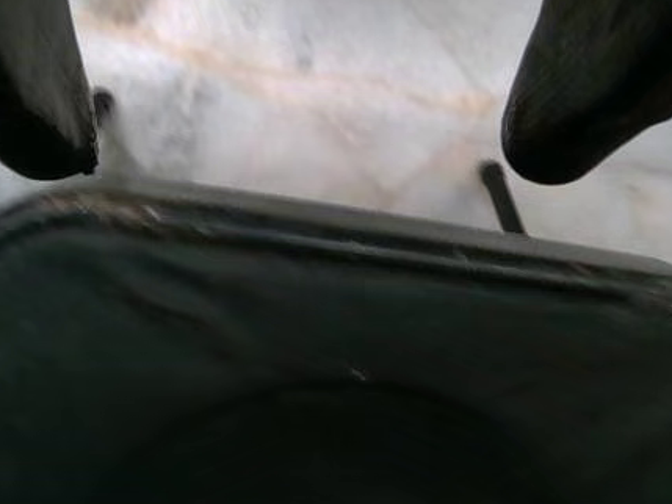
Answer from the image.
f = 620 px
Input: What's the spatial distance between the surface at (354, 191) and the black chair at (337, 378)?
Output: About 42.2 cm
Input: What distance separates the black chair at (337, 378) from the camera?
Output: About 22.5 cm
Input: In this image, which is closer: the surface at (121, 77) or the surface at (624, 349)?
Output: The surface at (624, 349)
Input: Looking at this photo, would you say the surface at (130, 144) is nearer to the camera than the surface at (628, 356)? True or false?
Output: False
